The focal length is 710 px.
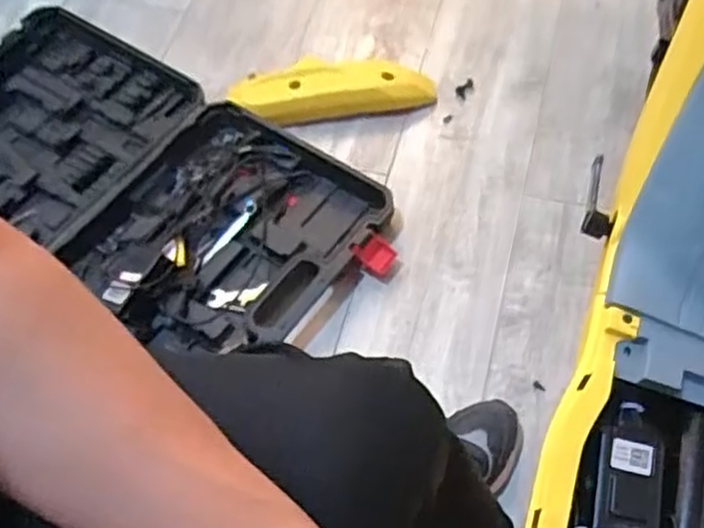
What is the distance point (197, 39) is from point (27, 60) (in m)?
0.244

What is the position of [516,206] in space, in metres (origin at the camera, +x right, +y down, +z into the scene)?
(0.237, -0.079, 0.997)

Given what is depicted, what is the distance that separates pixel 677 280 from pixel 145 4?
1.039 m

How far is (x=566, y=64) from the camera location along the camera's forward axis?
1.141 m

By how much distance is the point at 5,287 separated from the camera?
31.5 centimetres

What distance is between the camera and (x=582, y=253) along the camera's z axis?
0.931 meters

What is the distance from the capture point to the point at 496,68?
116.7 cm

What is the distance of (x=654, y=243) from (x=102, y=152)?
2.576ft

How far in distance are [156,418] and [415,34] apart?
3.186 feet

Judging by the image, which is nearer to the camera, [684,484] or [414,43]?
[684,484]

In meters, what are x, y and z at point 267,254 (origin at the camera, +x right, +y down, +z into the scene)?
(-0.102, -0.006, 0.969)

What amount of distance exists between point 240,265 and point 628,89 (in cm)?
61.1

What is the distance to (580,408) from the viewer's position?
0.551m

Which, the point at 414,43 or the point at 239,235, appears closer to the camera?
the point at 239,235

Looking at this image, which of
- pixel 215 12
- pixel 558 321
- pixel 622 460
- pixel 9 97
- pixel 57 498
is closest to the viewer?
pixel 57 498

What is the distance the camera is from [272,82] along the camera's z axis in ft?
3.582

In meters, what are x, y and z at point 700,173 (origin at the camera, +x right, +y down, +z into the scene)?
(0.290, -0.076, 0.560)

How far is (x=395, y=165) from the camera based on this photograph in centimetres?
104.1

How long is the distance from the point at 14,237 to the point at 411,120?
0.812 m

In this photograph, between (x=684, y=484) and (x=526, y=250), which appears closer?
(x=684, y=484)

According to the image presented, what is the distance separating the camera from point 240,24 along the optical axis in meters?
1.244

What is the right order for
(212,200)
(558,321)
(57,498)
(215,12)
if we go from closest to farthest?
(57,498) < (558,321) < (212,200) < (215,12)

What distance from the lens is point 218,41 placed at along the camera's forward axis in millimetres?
1242
